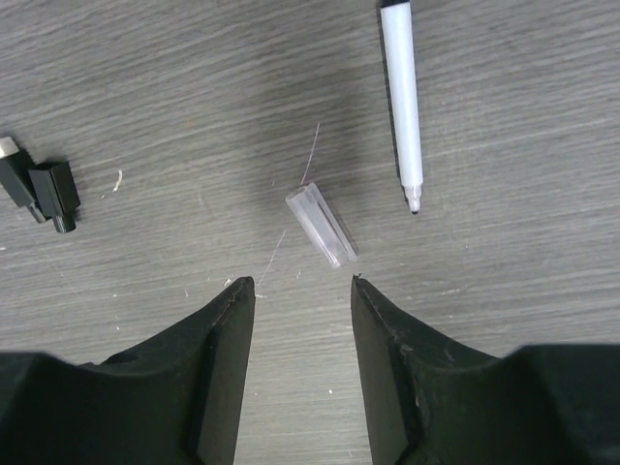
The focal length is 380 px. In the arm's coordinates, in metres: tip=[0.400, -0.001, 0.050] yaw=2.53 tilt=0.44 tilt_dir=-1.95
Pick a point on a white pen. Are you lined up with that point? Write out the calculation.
White pen: pixel (403, 62)
Spot straight below the gripper: (308, 240)
Offset right in the image ≈ 0.035 m
Offset up in the image ≈ 0.078 m
Image right, in the arm's axes = (cos(yaw), sin(yaw)) = (cos(2.53), sin(2.53)) = (-0.819, 0.574)
Image up, in the arm's axes = (-sin(yaw), cos(yaw)) = (-0.574, -0.819)
Move = offset right * image right + offset up * image up = 0.035 * (-0.819, 0.574) + 0.078 * (-0.574, -0.819) = (-0.073, -0.044) m
Goal = tip + move = (0.400, -0.001) + (-0.073, -0.044) = (0.327, -0.045) m
Length of the move = sqrt((-0.073)^2 + (-0.044)^2) = 0.085 m
Lined up (within 0.02 m)? 0.085 >= 0.02, so no
